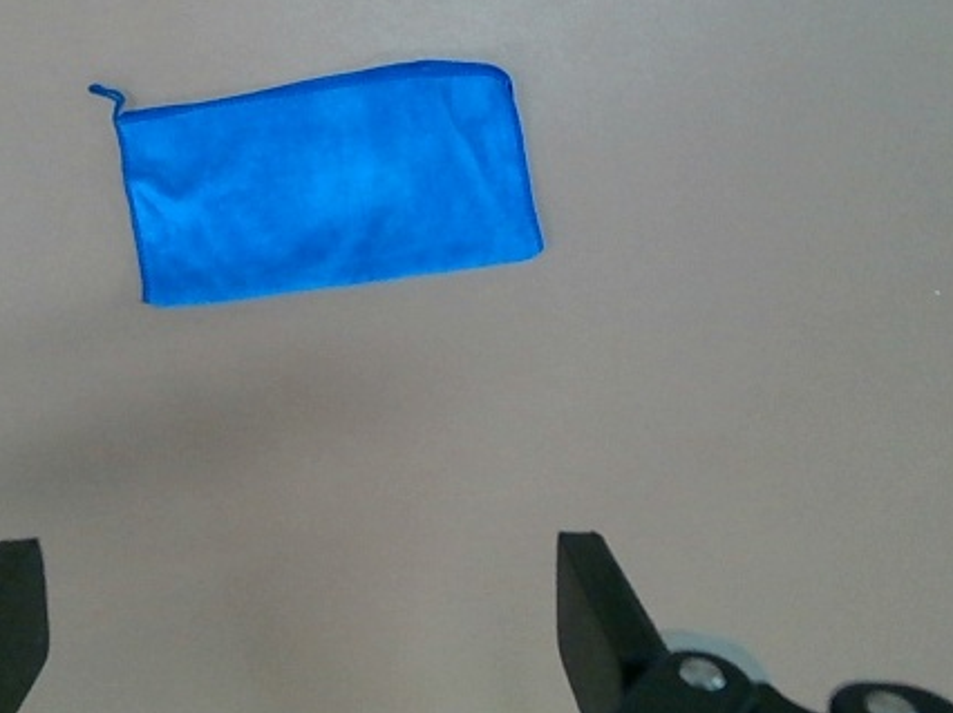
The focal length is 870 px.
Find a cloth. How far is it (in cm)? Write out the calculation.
Position in the image: (376, 175)
Opposite edges: (127, 197), (522, 145)
Span in pixels = sqrt((522 - 127)^2 + (197 - 145)^2) = 398 px
True span: about 29.0 cm
Distance from the camera = focal length * true span / span in pixels = 870 * 29.0 / 398 = 63.4 cm
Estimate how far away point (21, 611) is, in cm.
14.1
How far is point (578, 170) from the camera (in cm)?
62.9
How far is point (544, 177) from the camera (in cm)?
63.1
